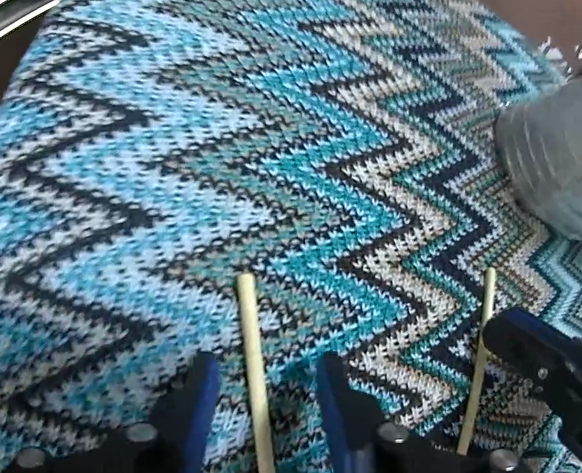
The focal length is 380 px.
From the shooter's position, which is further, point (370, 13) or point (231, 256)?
point (370, 13)

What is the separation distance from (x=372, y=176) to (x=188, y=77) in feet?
0.29

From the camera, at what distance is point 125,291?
114 mm

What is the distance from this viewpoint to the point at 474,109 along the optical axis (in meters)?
0.21

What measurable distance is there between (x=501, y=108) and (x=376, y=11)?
4.45 inches

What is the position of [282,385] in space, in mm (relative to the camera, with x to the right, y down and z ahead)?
(-3, 54, 129)

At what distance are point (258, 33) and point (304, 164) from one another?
6.8 centimetres

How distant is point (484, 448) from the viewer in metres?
0.17

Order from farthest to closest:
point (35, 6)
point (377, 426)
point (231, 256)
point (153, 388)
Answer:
1. point (35, 6)
2. point (231, 256)
3. point (153, 388)
4. point (377, 426)

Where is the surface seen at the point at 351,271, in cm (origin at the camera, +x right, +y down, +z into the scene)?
(2.5, 1.4, 15.1)

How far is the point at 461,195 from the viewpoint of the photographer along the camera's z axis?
0.19 m

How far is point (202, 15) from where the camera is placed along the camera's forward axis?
5.80 inches

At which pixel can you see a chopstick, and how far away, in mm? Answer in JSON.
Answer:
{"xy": [262, 425], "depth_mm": 121}

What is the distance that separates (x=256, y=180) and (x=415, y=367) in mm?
106

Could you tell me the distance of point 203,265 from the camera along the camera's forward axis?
0.416ft

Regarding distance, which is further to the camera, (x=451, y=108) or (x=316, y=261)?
(x=451, y=108)

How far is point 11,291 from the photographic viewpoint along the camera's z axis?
0.317ft

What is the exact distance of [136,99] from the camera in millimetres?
128
